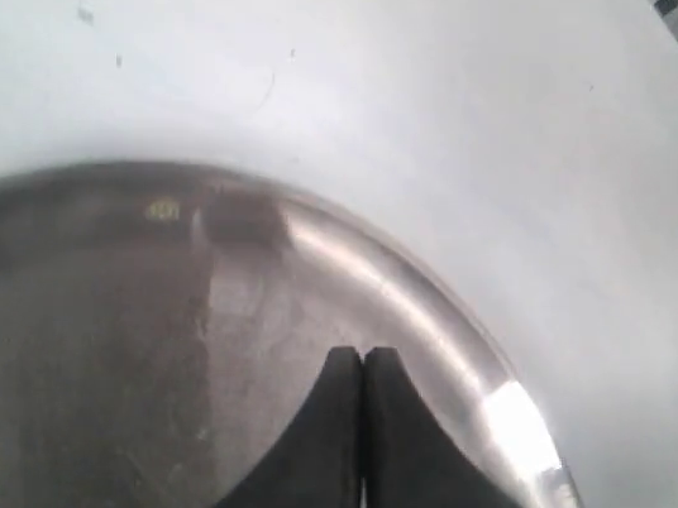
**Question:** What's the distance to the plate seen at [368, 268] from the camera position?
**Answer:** 8.8 inches

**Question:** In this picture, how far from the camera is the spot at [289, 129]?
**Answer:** 8.9 inches

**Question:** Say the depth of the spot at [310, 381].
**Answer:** 7.4 inches

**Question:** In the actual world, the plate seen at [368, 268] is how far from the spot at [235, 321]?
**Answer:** 2.3 inches

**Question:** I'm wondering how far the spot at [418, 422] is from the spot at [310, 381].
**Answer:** 4.1 inches

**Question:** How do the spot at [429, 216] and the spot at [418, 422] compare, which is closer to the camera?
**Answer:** The spot at [418, 422]

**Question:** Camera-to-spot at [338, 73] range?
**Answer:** 10.1 inches

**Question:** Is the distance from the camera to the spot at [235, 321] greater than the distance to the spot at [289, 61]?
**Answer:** No

